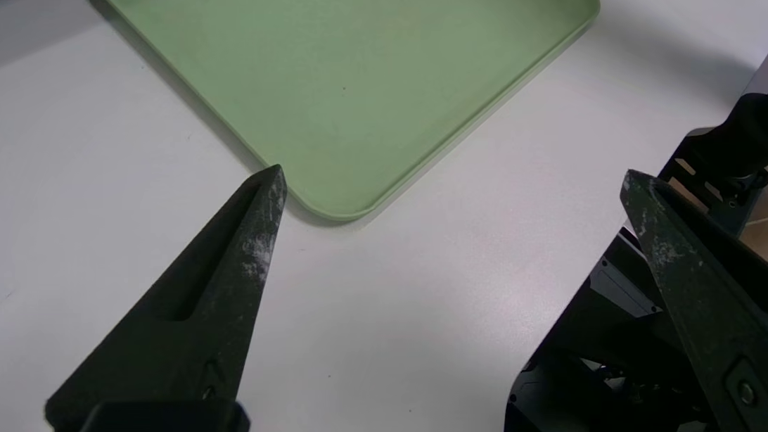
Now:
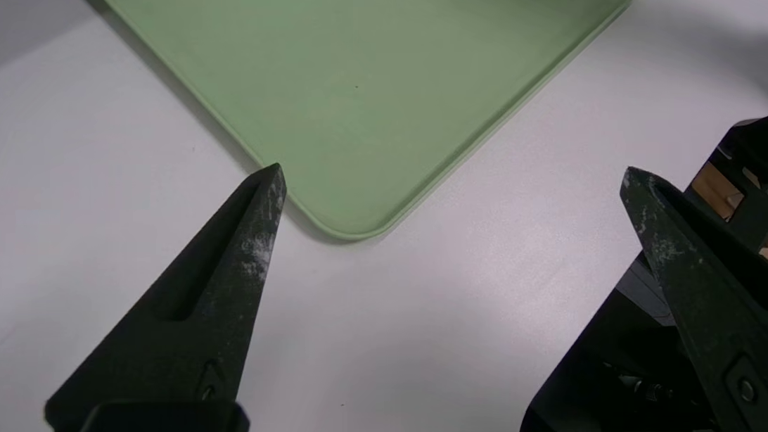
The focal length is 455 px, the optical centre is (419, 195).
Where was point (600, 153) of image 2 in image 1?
[569, 152]
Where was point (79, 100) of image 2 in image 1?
[85, 94]
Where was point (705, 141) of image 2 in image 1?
[664, 145]
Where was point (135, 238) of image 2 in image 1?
[132, 217]
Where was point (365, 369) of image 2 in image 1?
[352, 345]
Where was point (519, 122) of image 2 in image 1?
[494, 124]
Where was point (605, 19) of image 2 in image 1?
[568, 38]
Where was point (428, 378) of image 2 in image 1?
[414, 355]
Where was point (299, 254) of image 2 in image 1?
[290, 235]
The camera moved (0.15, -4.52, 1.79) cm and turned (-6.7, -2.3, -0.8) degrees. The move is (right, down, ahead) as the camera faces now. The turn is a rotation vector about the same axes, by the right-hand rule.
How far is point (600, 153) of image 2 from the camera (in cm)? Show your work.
Same point in image 1: (569, 152)
Lens distortion: small
Without the rotation = (569, 152) rotated by (6.7, 2.3, 0.8) degrees = (593, 99)
Disparity in y = 99 − 153 = -54 px
Pixels from centre = 99 − 195 = -96 px
Depth = (focal length × move down − pixels from centre × move ahead) / disparity = (455 × (-4.52) − (-96) × 1.79) / (-54) = (-2056.6 − (-171.84)) / (-54) = -1884.76 / (-54) = 34.9 cm
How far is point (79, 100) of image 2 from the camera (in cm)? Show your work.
Same point in image 1: (85, 94)
Lens distortion: small
Without the rotation = (85, 94) rotated by (6.7, 2.3, 0.8) degrees = (104, 36)
Disparity in y = 36 − 100 = -64 px
Pixels from centre = 36 − 195 = -159 px
Depth = (focal length × move down − pixels from centre × move ahead) / disparity = (455 × (-4.52) − (-159) × 1.79) / (-64) = (-2056.6 − (-284.61)) / (-64) = -1771.99 / (-64) = 27.7 cm
